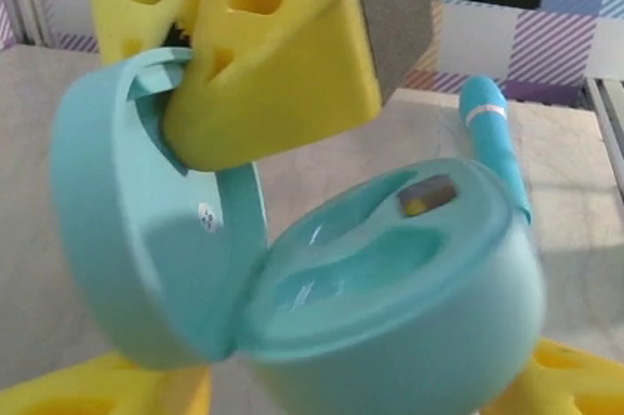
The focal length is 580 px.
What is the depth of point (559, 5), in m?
0.658
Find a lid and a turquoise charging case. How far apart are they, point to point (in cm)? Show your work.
Lid: pixel (163, 239), depth ≈ 7.2 cm
Turquoise charging case: pixel (392, 313), depth ≈ 5.6 cm
Offset in the image plane ≈ 2.7 cm
Depth offset = 7.2 - 5.6 = 1.6 cm
Straight-line distance = √(offset in the image plane² + depth offset²) = √(2.7² + 1.6²) = 3.1 cm
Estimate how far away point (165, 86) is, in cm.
8.6
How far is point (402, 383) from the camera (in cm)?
5.7
